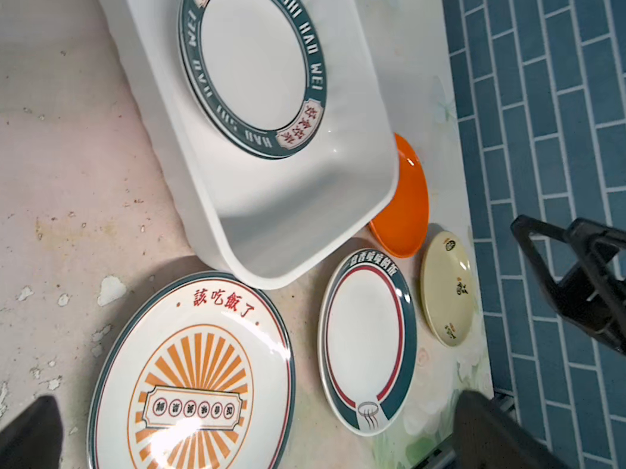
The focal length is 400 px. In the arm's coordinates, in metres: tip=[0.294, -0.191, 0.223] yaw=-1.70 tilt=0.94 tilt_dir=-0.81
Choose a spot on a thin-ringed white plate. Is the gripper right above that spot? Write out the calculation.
Thin-ringed white plate: pixel (193, 400)
Going straight down, the gripper lands at: (26, 325)
Error right in the picture ≈ 0.124 m
Error up in the picture ≈ -0.062 m
Picture right, in the arm's axes = (cos(yaw), sin(yaw)) = (cos(-1.70), sin(-1.70)) = (-0.129, -0.992)
Picture up, in the arm's axes = (-sin(yaw), cos(yaw)) = (0.992, -0.129)
Move = error right · picture right + error up · picture up = 0.124 · (-0.129, -0.992) + (-0.062) · (0.992, -0.129) = (-0.077, -0.115) m
Goal = tip + move = (0.294, -0.191) + (-0.077, -0.115) = (0.217, -0.306) m
Distance to move = √((-0.077)² + (-0.115)²) = 0.138 m
Lined up (within 0.02 m)? 0.138 ≥ 0.02, so no
